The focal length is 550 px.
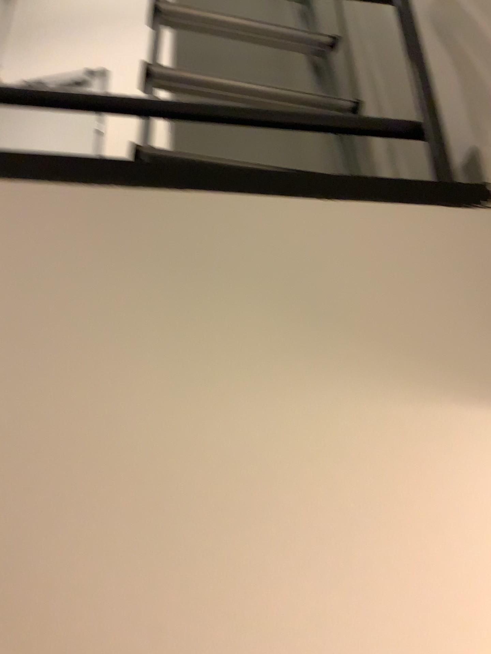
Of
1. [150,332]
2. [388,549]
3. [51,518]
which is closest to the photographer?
[51,518]

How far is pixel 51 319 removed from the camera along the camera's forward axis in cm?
67

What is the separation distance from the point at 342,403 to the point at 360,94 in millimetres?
998

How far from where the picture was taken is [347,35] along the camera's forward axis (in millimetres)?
1480

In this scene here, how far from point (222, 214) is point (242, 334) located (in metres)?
0.19

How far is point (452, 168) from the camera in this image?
37.4 inches

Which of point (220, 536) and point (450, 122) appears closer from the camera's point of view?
point (220, 536)

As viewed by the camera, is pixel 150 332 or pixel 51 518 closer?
pixel 51 518

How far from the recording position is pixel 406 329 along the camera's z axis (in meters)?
0.75

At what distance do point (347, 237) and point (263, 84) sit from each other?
0.90 m

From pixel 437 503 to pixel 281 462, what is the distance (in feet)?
0.63

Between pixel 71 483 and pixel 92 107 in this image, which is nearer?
pixel 71 483

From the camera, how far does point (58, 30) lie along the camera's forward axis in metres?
3.73

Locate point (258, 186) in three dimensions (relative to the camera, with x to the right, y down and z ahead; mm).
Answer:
(21, -201, 823)

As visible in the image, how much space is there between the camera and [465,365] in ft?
2.41

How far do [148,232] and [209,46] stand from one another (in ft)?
3.88

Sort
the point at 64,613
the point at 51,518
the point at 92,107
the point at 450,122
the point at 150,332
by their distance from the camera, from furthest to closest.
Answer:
the point at 450,122
the point at 92,107
the point at 150,332
the point at 51,518
the point at 64,613

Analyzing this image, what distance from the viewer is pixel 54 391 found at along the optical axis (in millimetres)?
631

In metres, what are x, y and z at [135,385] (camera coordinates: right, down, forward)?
(-0.13, 0.08, 0.65)

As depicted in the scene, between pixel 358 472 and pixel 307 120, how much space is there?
1.99 feet

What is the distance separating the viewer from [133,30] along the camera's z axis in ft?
11.7

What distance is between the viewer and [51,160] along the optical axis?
0.76m

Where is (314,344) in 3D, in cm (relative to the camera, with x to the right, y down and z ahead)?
(9, 3, 71)
